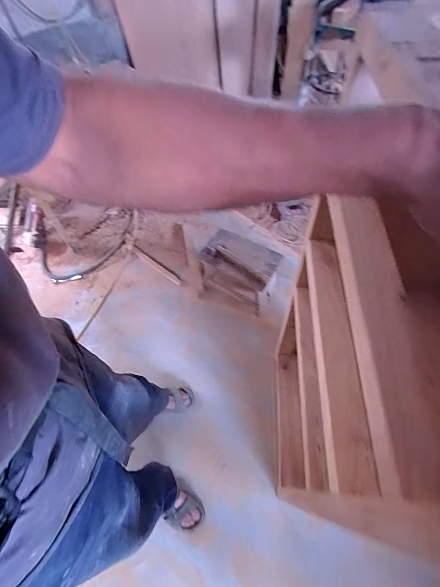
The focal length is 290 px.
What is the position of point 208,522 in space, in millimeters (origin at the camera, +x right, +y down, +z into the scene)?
(-41, 835, 1055)

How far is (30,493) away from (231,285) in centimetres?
120.9

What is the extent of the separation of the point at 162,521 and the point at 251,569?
0.338 m

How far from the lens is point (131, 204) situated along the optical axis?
0.214 metres

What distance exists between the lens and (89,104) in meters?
0.186

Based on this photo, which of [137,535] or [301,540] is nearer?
[137,535]

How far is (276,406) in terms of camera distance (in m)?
1.248

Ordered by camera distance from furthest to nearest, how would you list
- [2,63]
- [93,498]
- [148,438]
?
[148,438], [93,498], [2,63]

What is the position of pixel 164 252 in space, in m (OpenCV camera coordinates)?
(-0.343, -0.257, 1.792)

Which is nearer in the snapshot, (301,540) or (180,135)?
(180,135)

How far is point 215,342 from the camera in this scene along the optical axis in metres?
1.459

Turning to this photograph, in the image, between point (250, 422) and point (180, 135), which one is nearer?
point (180, 135)

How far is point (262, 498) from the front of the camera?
1070mm

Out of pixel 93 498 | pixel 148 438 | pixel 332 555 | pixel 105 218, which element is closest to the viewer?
pixel 93 498

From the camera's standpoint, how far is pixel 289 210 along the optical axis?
6.706 ft

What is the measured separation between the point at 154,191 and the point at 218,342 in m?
1.296

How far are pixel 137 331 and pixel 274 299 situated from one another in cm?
73.9

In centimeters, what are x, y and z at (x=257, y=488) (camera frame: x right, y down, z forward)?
(14.3, 73.8, 109.6)

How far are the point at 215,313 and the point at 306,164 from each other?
135.7 centimetres

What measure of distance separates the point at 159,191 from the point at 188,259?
5.002 ft

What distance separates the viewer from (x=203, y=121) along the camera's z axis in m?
0.179

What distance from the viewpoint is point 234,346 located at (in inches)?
56.46

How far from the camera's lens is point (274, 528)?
1015mm
